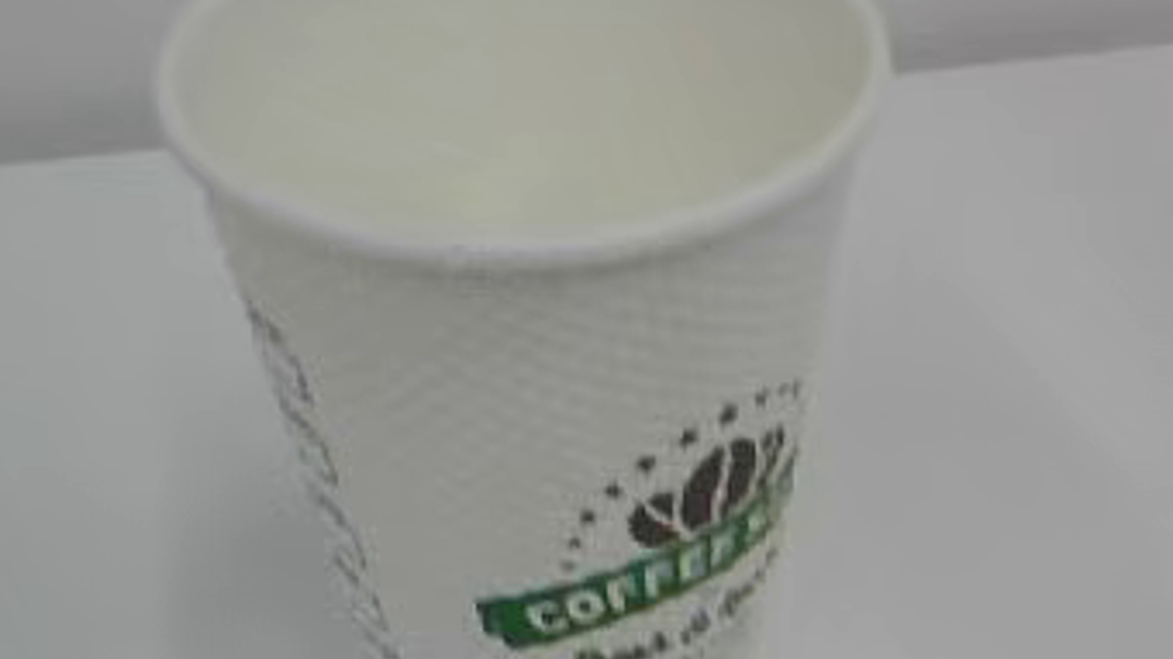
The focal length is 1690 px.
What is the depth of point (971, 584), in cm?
30.9
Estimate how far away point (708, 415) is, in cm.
20.1
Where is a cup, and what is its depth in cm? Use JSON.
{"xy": [522, 150], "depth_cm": 25.4}
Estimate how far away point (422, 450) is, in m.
0.20
